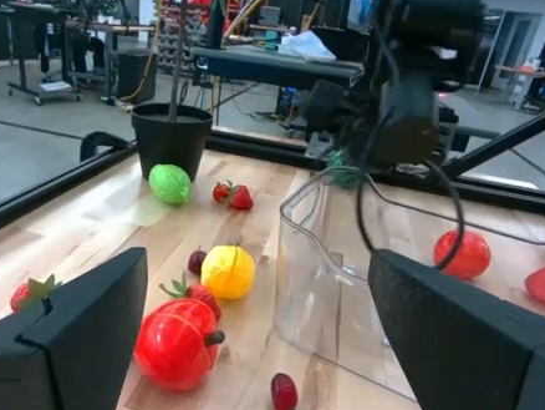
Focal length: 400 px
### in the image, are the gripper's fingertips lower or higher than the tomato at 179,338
In the image, the gripper's fingertips appear higher than the tomato at 179,338.

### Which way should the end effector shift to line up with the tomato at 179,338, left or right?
Left, that's it.

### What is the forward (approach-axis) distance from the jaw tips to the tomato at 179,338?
115 mm ahead.

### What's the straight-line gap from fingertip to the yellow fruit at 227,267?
Around 255 mm to the yellow fruit at 227,267.

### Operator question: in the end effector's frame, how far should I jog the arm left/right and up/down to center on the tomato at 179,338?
It's 39 mm to the left and 120 mm down in the gripper's frame.

